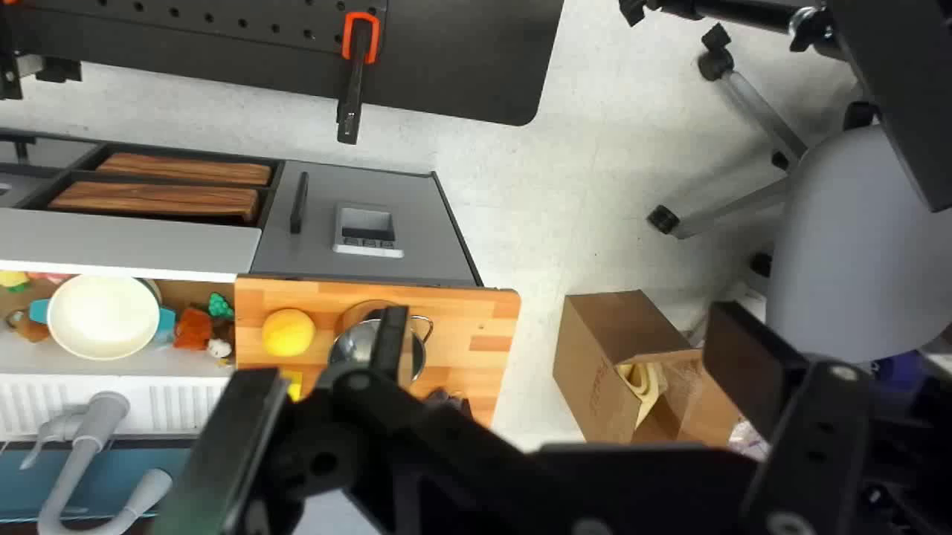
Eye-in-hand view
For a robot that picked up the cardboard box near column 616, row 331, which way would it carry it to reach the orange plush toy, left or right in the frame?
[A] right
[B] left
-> B
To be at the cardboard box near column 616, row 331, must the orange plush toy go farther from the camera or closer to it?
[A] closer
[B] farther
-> B
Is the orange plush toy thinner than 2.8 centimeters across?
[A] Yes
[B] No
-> B
